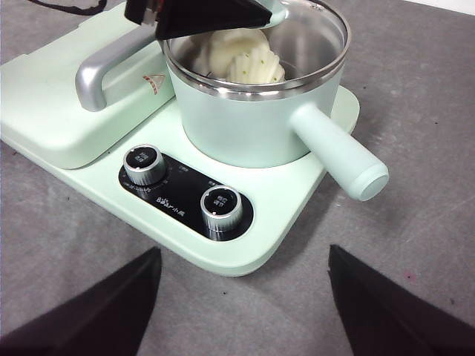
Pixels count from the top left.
How far are the tips of the gripper jaws from the chrome handle? Give it in mm. About 250mm
